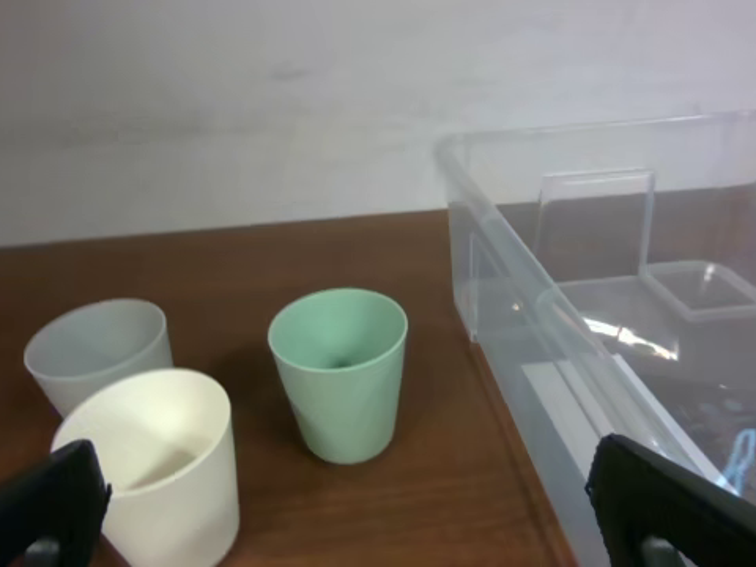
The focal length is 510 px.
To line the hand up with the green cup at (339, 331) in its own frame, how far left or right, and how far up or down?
The in-plane displacement from the gripper axis to the green cup at (339, 331) amounts to 0.8cm left and 9.7cm down.
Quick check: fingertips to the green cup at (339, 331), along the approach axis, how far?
Counting only the direction the gripper points, the green cup at (339, 331) is ahead of the jaw tips by 20.8cm.
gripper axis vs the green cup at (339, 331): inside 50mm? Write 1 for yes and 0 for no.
0
